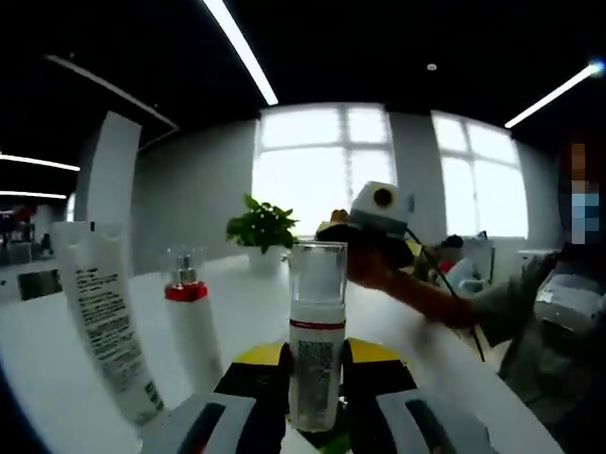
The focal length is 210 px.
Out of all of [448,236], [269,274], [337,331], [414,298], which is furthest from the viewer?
[448,236]

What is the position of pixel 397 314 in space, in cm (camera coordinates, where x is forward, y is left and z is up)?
(39.3, -20.1, -18.4)

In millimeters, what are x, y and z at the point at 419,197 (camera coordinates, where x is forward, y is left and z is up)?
(2259, -1380, 377)

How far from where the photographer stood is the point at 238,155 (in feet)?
8.67

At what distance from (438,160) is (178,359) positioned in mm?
2963

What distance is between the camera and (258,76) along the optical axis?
1.76m

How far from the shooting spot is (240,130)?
266.2 cm

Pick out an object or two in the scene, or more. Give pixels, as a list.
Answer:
- table [38,373]

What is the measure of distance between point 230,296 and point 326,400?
546mm

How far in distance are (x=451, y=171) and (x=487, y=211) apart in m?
0.77

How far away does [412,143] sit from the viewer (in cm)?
230.2

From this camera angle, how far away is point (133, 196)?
9.451 feet

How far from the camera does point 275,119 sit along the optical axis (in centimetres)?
263.2

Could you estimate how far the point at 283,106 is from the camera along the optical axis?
2588 millimetres

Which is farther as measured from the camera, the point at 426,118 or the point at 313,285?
the point at 426,118

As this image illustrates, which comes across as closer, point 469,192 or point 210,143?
point 469,192

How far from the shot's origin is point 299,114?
258.7 cm
